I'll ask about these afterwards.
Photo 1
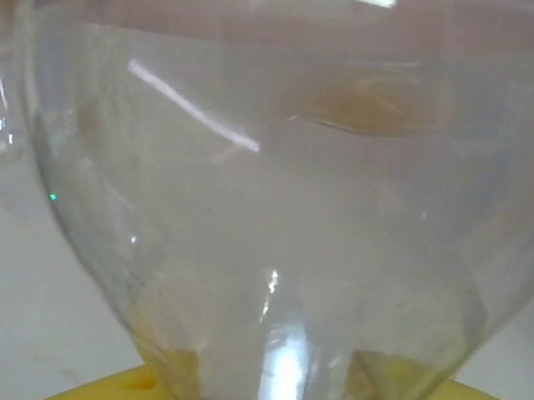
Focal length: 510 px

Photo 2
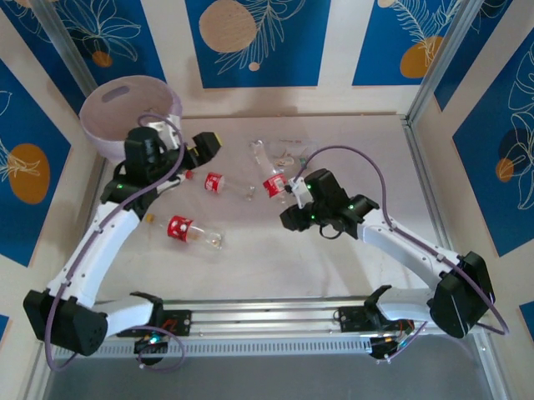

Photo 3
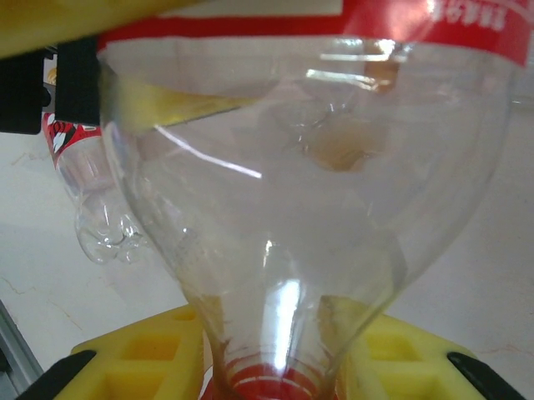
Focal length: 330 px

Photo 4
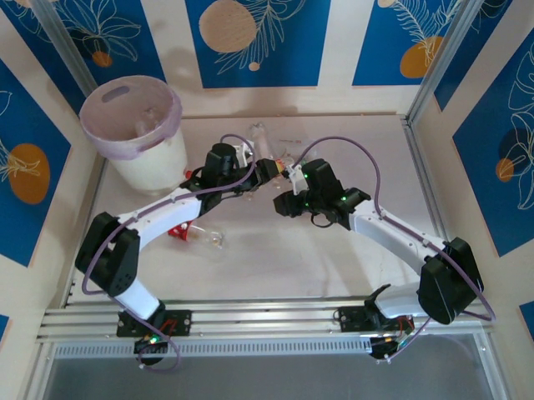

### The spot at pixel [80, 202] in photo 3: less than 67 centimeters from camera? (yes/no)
Yes.

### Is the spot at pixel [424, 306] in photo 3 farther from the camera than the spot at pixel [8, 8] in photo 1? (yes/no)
No.

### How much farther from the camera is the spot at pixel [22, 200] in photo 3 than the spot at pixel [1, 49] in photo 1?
14.5 centimeters.

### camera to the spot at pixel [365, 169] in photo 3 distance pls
24.1 centimeters.

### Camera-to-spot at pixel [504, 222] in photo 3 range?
21.1 centimeters.

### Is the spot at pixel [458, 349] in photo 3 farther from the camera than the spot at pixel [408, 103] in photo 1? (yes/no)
No.

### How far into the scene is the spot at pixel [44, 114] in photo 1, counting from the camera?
26.1 centimeters.

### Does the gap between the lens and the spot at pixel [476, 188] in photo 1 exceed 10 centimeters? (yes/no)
Yes.

